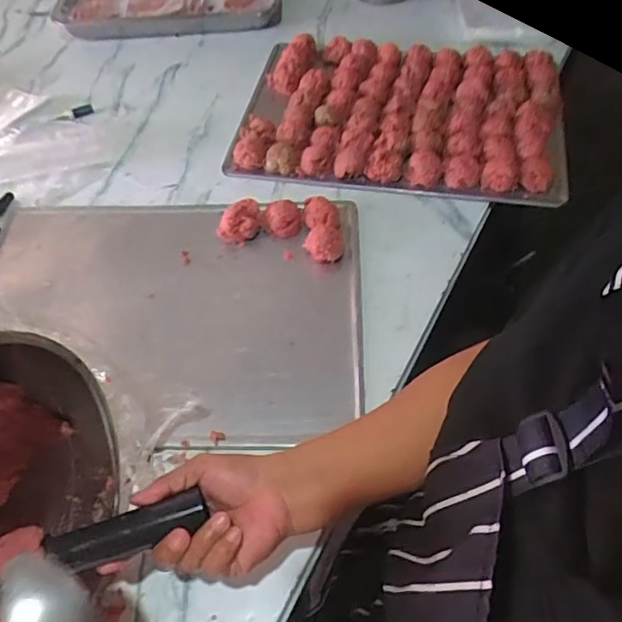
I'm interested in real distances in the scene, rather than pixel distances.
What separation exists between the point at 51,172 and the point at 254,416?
471 mm

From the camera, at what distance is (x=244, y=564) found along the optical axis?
0.41 meters

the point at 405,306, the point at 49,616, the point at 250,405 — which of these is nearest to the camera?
the point at 49,616

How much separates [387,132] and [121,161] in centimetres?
37.1

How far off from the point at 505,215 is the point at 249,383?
387 millimetres

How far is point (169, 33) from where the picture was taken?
949 millimetres

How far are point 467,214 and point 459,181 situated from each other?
46mm

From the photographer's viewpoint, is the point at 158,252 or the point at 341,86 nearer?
the point at 158,252

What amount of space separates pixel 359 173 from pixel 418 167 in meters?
0.08

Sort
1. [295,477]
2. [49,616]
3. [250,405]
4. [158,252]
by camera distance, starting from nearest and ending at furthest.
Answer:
[49,616] → [295,477] → [250,405] → [158,252]

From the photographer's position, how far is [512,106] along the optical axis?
800 millimetres

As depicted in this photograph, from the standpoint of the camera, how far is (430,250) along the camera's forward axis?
694 millimetres

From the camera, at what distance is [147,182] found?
30.83 inches

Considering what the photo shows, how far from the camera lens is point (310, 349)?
2.029 feet

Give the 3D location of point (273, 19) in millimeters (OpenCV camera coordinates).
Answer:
(-64, -503, 983)

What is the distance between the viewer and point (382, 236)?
695 millimetres

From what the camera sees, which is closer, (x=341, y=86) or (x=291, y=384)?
(x=291, y=384)

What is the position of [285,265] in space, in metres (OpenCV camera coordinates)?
(-0.030, -0.053, 0.668)

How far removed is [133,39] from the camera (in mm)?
955

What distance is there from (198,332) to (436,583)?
1.365 ft

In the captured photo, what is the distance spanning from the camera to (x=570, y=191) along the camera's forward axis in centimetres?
72.9

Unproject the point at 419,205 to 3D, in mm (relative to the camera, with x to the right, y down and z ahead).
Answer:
(139, -135, 729)

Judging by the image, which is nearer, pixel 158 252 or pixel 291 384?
pixel 291 384
